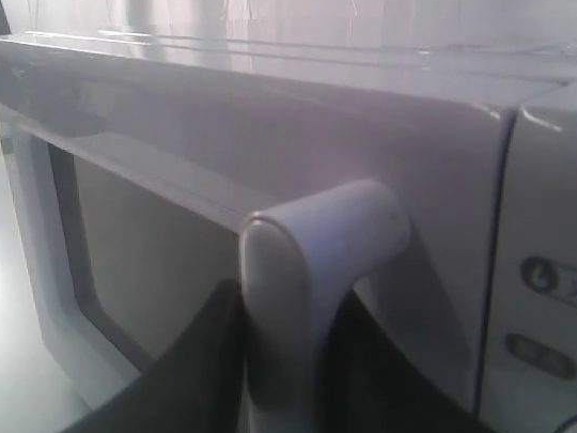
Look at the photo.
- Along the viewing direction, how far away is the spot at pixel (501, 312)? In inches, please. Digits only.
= 4.2
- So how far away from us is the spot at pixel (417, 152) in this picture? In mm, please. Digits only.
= 112
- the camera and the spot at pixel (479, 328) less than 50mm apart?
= No
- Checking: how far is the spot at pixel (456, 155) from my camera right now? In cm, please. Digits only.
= 10.5
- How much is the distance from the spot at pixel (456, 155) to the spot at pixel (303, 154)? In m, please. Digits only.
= 0.043
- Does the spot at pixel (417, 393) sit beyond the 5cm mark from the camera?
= Yes
